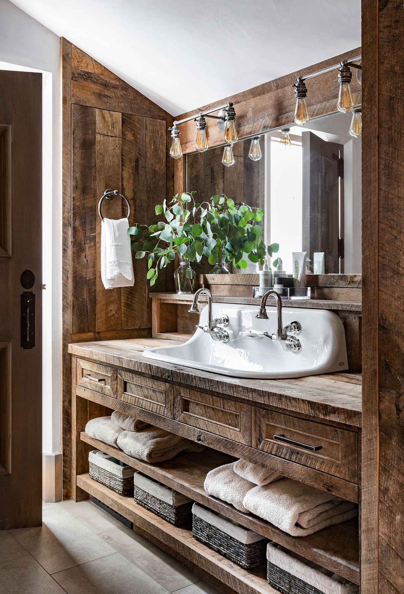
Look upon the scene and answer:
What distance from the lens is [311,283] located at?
201 centimetres

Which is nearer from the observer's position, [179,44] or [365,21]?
[365,21]

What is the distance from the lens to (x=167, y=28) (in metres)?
2.10

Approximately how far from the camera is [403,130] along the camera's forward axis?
3.49ft

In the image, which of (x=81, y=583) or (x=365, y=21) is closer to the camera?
(x=365, y=21)

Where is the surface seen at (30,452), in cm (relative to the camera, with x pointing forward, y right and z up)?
(229, -74, -67)

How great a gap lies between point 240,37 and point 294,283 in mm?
925

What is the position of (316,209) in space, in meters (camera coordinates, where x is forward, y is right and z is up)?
(1.97, 0.42, 0.32)

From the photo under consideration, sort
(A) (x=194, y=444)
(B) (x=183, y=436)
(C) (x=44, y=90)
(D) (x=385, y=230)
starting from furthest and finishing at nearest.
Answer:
(C) (x=44, y=90) → (A) (x=194, y=444) → (B) (x=183, y=436) → (D) (x=385, y=230)

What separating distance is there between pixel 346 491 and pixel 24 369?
153 centimetres

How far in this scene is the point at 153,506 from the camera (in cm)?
202

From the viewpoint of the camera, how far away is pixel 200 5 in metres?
1.90

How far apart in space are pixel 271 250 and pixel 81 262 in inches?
36.1

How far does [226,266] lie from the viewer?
2420 mm

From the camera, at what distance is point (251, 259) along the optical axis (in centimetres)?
227

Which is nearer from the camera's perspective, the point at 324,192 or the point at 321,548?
the point at 321,548

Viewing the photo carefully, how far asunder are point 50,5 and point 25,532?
218 centimetres

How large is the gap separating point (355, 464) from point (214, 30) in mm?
1612

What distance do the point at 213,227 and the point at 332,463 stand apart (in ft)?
4.42

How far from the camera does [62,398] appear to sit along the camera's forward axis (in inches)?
98.9

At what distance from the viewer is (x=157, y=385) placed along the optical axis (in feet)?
6.04

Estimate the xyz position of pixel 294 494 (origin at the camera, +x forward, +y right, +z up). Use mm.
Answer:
(1470, 254, -541)

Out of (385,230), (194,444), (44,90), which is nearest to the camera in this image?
(385,230)
